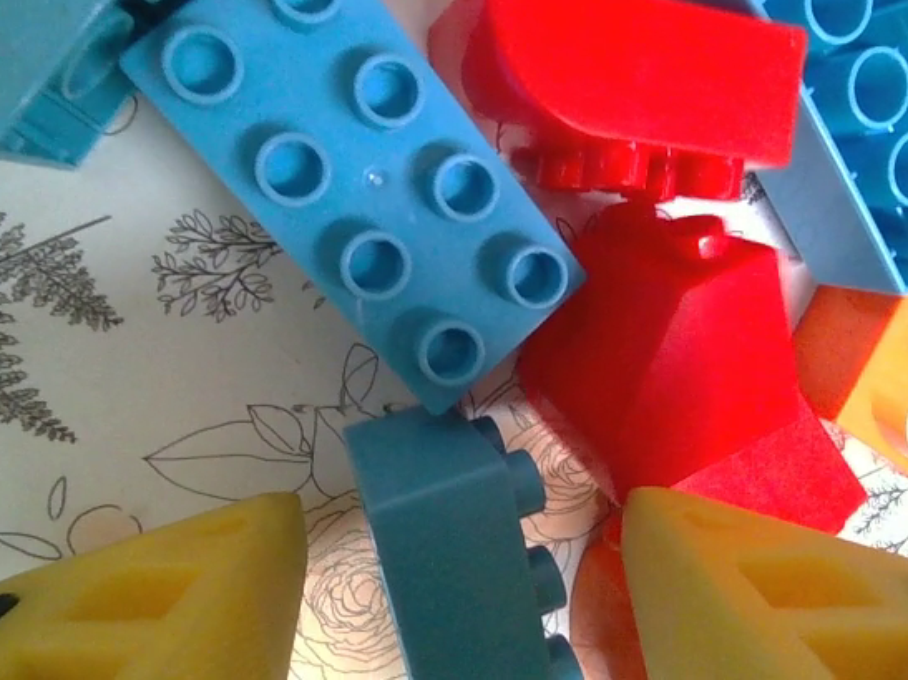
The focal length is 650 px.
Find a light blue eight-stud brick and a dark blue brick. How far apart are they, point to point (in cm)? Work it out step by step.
Light blue eight-stud brick: at (356, 201), depth ≈ 8.7 cm
Dark blue brick: at (447, 539), depth ≈ 7.7 cm
Difference in the image plane ≈ 4.3 cm
Depth difference = 8.7 - 7.7 = 1.0 cm
Straight-line distance = √(difference in the image plane² + depth difference²) = √(4.3² + 1.0²) = 4.4 cm
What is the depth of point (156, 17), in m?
0.08
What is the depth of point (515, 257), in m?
0.09
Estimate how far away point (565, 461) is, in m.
0.12
